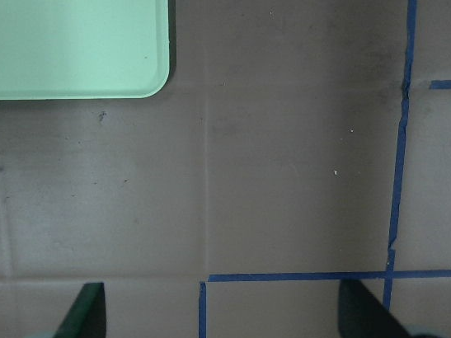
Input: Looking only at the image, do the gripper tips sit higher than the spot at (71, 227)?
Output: no
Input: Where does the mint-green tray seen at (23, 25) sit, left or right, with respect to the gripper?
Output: left
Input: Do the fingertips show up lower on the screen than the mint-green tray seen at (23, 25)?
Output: yes
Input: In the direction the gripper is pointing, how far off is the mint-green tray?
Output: approximately 281 mm
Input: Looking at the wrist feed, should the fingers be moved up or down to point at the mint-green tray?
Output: up
